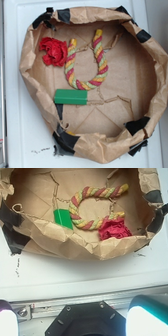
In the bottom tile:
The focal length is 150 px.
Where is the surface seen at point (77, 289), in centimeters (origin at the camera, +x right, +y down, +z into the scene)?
(-1.2, 7.1, 28.2)

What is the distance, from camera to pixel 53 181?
30.2 cm

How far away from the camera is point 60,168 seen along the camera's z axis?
0.31m

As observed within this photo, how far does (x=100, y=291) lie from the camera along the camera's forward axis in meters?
0.29

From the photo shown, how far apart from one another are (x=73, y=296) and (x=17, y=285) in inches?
4.24

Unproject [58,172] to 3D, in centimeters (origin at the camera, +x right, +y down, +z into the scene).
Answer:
(-5.1, -16.3, 30.5)

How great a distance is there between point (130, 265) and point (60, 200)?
0.610 feet

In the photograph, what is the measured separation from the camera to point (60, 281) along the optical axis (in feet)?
0.92

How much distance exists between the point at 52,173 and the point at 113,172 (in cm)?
12.2

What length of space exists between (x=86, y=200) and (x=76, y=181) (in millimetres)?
48

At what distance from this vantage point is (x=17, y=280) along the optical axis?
0.27 m

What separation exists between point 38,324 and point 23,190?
0.873ft

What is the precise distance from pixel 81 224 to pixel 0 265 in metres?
0.18

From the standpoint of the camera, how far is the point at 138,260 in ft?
0.98

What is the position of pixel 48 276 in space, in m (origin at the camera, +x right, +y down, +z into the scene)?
(-0.067, 0.047, 0.280)

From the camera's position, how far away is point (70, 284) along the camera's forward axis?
0.924 ft

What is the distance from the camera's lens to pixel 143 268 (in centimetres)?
29.8

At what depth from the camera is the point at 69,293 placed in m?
0.28
